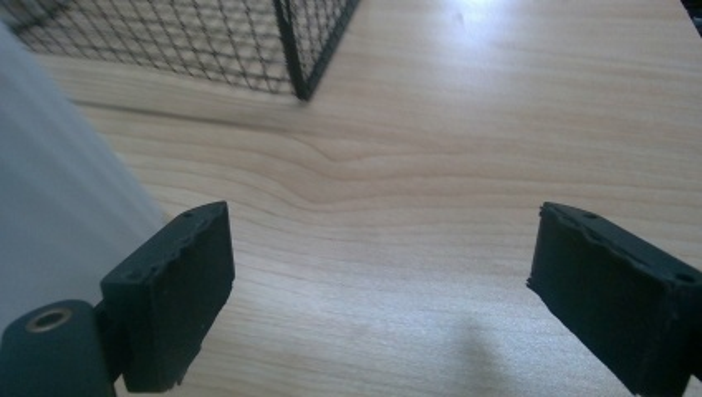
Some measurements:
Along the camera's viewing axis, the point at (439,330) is 12.7cm out.
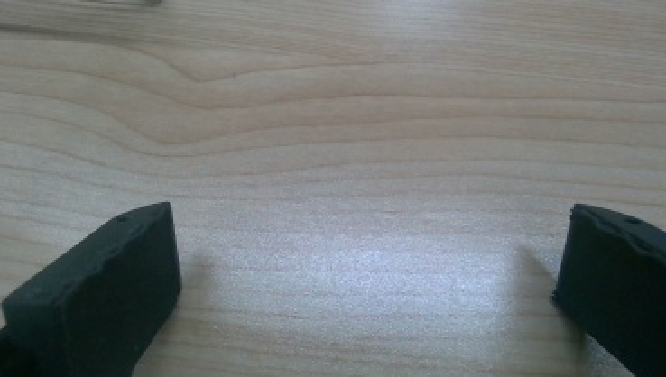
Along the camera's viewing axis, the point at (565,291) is 8.6cm out.
